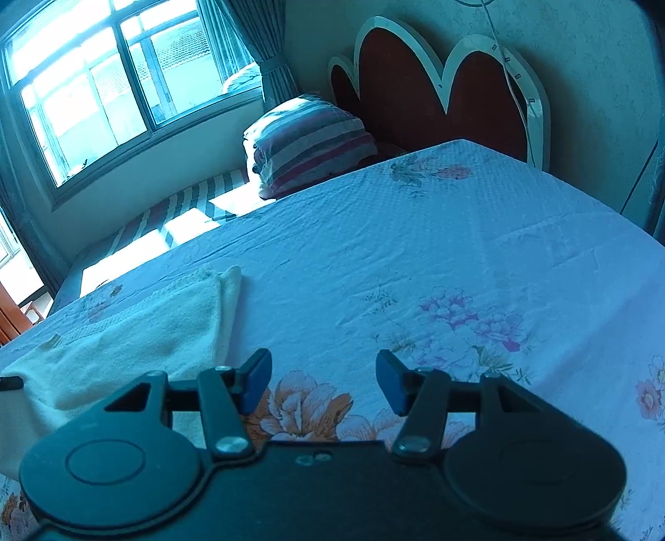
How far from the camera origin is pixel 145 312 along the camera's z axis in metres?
0.35

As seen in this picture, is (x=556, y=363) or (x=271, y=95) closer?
(x=556, y=363)

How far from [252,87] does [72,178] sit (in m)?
1.28

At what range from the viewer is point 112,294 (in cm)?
45.5

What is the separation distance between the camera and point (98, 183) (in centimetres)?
144.3

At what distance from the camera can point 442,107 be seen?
84.8 cm

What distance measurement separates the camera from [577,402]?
0.15m

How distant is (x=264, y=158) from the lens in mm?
1151

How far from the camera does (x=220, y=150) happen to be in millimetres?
1652

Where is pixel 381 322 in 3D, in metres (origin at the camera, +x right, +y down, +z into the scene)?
(0.049, 0.035, 0.267)

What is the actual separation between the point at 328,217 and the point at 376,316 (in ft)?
0.69

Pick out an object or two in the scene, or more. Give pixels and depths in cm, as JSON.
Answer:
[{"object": "big orange flower", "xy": [307, 403], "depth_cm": 22.5}, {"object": "cream cloth", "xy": [137, 345], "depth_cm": 30.5}, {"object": "bedspread", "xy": [415, 240], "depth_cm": 34.3}]

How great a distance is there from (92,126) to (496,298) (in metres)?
2.24

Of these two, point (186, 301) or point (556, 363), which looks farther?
point (186, 301)

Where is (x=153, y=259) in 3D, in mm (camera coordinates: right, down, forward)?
(-313, -43, 503)

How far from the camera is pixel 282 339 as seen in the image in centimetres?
28.3

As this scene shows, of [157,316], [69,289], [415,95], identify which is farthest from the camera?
[69,289]

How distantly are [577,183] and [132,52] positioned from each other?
2.24 m
